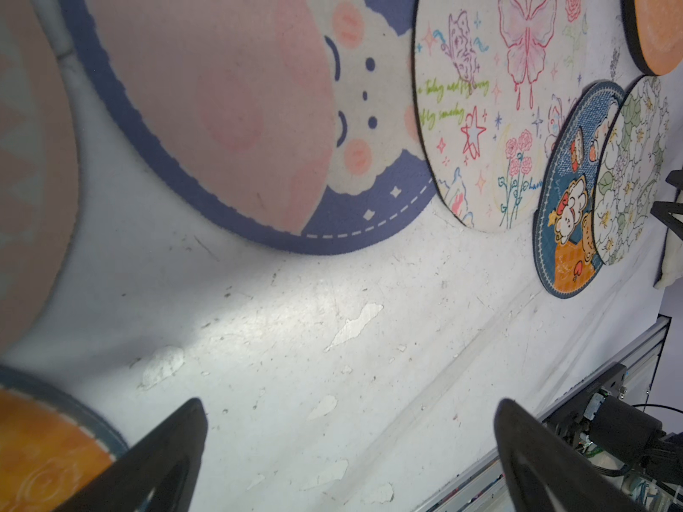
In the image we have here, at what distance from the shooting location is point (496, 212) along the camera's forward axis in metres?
0.19

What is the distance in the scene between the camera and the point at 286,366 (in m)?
0.14

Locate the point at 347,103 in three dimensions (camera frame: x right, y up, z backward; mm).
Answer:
(3, 64, -127)

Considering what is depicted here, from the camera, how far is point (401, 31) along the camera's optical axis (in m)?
0.13

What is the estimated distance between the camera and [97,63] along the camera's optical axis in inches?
3.50

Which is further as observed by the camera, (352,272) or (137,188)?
(352,272)

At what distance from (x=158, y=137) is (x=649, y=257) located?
0.56 m

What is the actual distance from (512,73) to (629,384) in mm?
557

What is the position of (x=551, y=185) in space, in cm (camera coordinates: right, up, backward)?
(16.5, 5.2, -21.7)

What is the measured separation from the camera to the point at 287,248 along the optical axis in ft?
0.42

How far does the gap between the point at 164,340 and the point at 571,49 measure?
296 mm

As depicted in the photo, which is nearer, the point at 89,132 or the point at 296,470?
the point at 89,132

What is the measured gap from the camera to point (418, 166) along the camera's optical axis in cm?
15.3

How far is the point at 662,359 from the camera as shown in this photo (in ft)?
1.71

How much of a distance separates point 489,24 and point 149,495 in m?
0.23

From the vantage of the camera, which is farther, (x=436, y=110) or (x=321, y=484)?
(x=321, y=484)

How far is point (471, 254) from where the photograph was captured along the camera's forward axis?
0.626 feet
